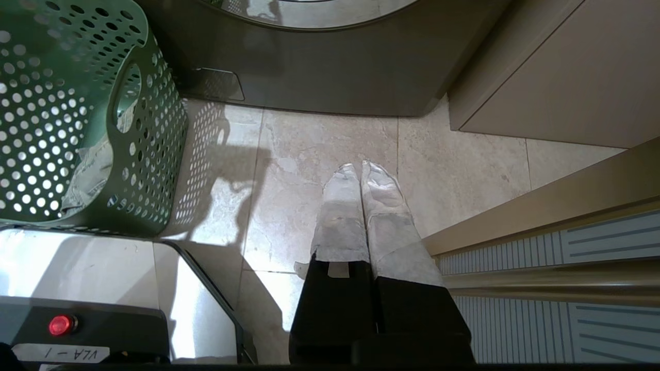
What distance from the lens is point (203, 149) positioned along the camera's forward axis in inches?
30.47

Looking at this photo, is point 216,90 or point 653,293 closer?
point 653,293

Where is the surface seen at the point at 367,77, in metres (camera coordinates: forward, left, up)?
(0.658, -0.077, 0.214)

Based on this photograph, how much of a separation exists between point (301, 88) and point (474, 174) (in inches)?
18.13

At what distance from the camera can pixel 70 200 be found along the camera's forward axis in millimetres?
664

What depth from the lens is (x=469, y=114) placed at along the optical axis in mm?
749

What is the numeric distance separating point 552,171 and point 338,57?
61.8 centimetres

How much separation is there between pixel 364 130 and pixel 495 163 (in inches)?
13.25

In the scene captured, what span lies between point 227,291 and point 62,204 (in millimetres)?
383

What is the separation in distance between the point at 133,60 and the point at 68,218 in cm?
24.3

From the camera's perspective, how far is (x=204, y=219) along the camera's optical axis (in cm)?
72.9

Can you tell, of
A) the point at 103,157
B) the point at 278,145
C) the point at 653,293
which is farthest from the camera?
the point at 278,145

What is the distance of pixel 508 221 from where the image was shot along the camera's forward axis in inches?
15.41

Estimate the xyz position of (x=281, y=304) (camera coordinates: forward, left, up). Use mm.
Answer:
(690, 99, -253)

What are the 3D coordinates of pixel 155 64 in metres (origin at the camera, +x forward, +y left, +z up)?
(0.560, 0.294, 0.204)

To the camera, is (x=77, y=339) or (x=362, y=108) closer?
(x=77, y=339)

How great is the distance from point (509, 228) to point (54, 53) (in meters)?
0.830

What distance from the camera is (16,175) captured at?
1.923ft

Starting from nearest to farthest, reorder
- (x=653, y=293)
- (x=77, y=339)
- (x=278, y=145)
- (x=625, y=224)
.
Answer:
1. (x=653, y=293)
2. (x=625, y=224)
3. (x=77, y=339)
4. (x=278, y=145)

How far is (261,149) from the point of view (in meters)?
0.783

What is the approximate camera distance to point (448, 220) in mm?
768

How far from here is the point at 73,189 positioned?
0.661 metres
